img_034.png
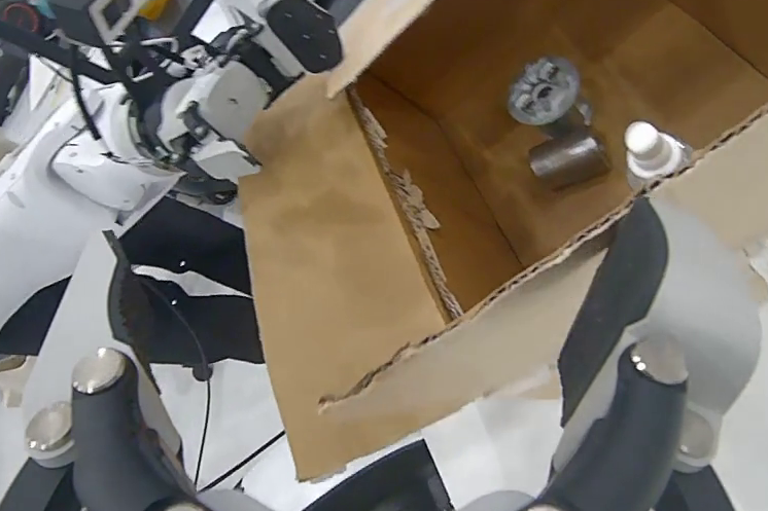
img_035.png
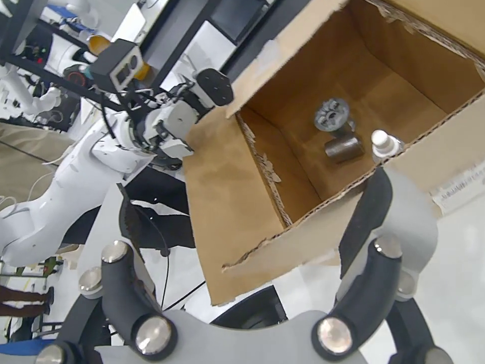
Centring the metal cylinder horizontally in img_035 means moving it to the left.
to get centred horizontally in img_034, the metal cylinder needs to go left.
